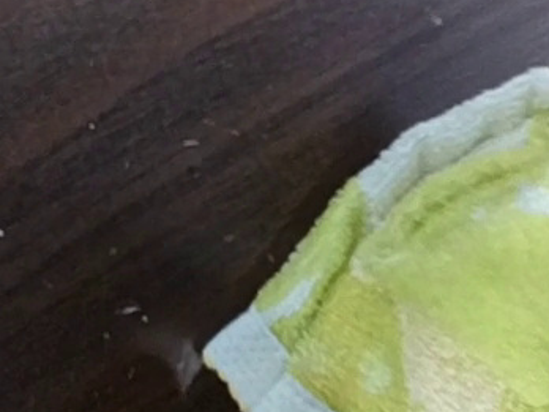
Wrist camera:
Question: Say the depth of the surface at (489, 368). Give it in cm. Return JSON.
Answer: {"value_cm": 12.1}

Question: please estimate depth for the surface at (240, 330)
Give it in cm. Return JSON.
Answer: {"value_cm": 10.9}

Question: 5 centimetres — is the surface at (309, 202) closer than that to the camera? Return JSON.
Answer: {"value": false}

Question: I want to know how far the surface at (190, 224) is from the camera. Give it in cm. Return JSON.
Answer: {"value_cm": 10.8}

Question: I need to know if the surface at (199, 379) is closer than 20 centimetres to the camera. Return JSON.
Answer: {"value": true}

